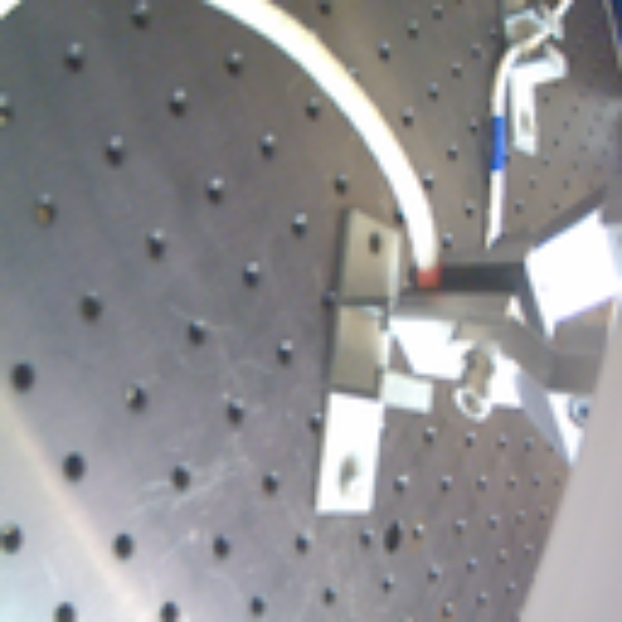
Query: Work out which of the surface at column 400, row 259 and the surface at column 41, row 128 is closer to the camera.
Result: surface at column 41, row 128
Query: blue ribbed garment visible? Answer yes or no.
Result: no
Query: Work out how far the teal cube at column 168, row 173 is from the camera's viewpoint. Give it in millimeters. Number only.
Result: not in this picture
Query: Range to the fixture at column 366, row 328, in millimeters? Number only.
Result: 206
